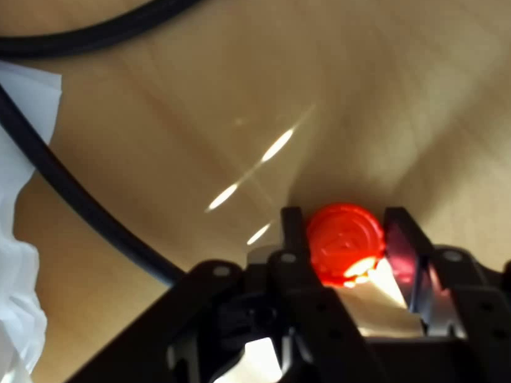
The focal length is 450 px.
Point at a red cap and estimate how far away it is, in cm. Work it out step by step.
Position in the image: (345, 230)
Edge pixels: (340, 204), (352, 284)
Apparent span = sqrt((352 - 340)**2 + (284 - 204)**2) = 81 px
Real span ~ 2.9 cm
Distance = focal length * real span / apparent span = 450 * 2.9 / 81 = 16.1 cm
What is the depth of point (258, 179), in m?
0.165
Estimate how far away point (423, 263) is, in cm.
13.1
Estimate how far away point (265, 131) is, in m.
0.162
